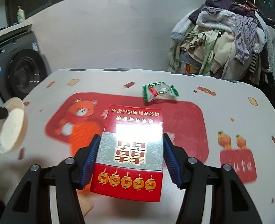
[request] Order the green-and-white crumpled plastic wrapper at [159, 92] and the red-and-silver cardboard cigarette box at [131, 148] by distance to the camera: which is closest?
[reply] the red-and-silver cardboard cigarette box
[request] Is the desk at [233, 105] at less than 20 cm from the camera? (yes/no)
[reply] no
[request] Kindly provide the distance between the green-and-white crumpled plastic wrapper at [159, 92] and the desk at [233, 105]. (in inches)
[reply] 8.8 in
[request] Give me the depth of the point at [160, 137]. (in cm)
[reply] 10.7 cm
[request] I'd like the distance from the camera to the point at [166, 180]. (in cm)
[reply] 17.4 cm
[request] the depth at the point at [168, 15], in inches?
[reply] 30.5 in
